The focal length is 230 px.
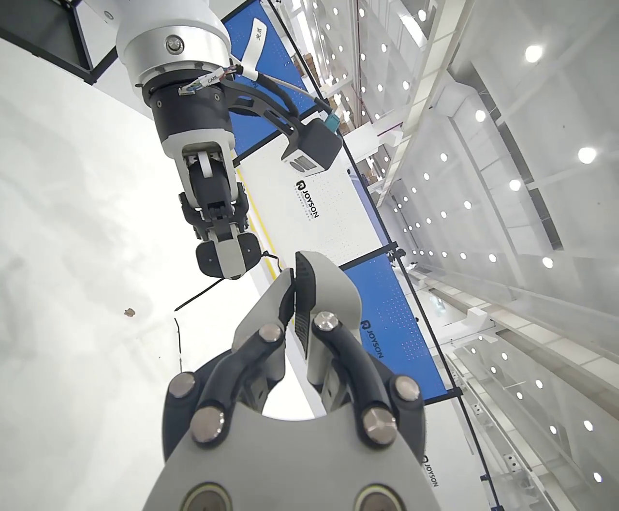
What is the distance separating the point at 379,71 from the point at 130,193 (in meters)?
6.23

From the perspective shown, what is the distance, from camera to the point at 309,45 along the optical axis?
5.66 metres

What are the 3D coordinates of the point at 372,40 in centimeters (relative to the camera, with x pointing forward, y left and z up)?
(454.2, -147.2, 434.9)

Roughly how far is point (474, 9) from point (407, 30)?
102.4 cm

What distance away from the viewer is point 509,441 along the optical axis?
3823mm

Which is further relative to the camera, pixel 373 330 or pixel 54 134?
pixel 373 330

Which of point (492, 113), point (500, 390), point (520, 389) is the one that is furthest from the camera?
point (500, 390)

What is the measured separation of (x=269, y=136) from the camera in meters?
2.18

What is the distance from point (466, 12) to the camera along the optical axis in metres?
2.62

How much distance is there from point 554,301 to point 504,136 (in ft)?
8.90

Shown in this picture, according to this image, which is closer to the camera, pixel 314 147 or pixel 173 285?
pixel 314 147

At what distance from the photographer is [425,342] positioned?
6.559ft

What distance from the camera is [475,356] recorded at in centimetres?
531.3

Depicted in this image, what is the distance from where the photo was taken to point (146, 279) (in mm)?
338

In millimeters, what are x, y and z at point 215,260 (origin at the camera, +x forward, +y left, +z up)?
(215, 79, -9)

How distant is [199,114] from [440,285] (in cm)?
689.9

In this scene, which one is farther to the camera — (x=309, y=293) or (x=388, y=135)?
(x=388, y=135)

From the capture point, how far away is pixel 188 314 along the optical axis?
1.248ft

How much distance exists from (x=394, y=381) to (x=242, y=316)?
0.48 meters

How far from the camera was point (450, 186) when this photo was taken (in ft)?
16.31

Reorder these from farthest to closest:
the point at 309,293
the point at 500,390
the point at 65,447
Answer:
the point at 500,390
the point at 65,447
the point at 309,293

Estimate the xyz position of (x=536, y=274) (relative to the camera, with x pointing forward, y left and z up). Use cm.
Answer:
(374.3, -402.2, -37.8)

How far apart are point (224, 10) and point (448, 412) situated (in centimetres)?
462.8
